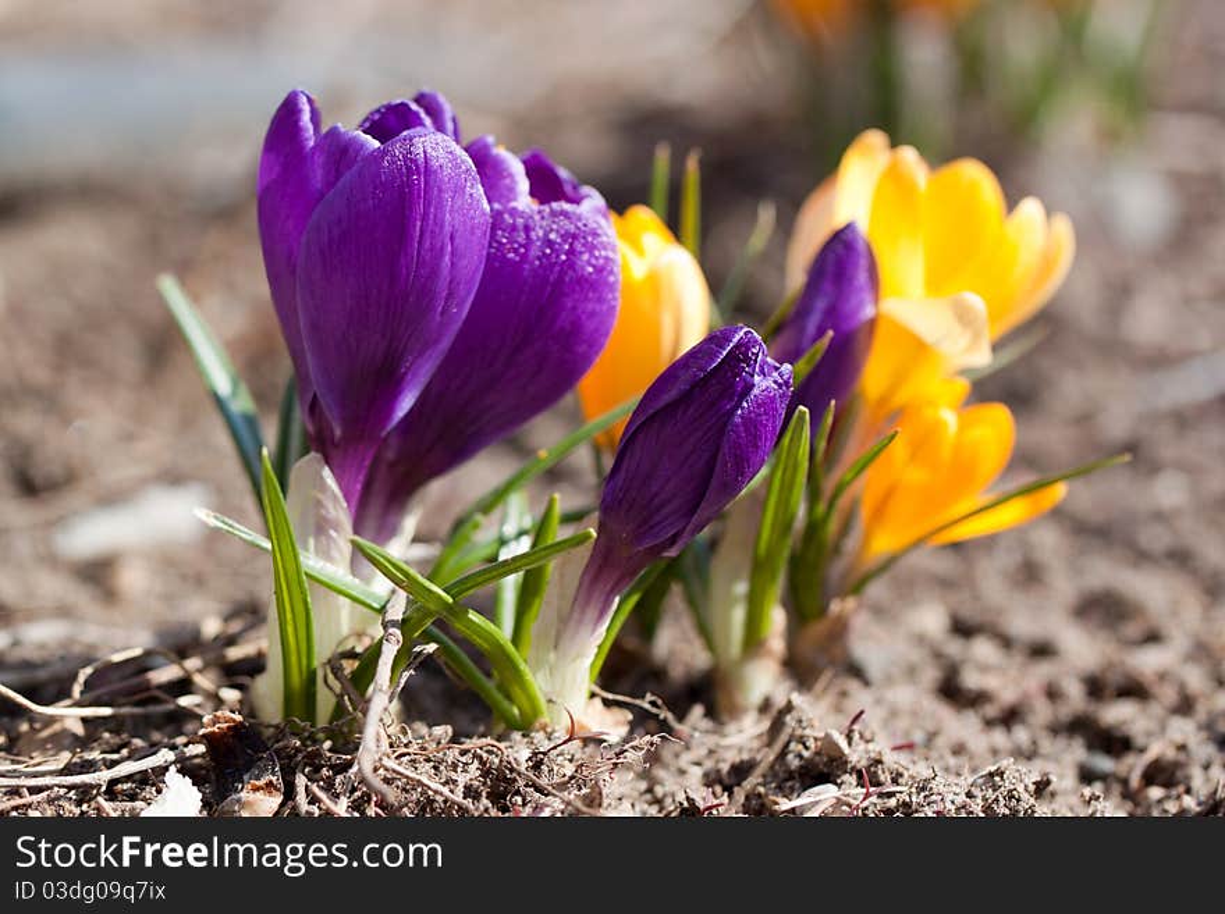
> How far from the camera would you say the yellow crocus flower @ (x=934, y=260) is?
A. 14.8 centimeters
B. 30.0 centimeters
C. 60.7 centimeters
B. 30.0 centimeters
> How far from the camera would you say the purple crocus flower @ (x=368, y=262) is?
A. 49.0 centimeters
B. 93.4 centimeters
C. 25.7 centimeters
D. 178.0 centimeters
C. 25.7 centimeters
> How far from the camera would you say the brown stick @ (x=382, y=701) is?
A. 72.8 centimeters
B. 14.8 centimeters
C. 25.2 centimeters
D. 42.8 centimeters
C. 25.2 centimeters
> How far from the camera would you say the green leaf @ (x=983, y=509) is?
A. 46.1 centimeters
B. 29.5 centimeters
B. 29.5 centimeters
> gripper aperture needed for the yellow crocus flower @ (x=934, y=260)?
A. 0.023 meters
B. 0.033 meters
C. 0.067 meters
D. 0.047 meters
B. 0.033 meters
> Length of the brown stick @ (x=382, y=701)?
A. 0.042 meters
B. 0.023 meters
B. 0.023 meters
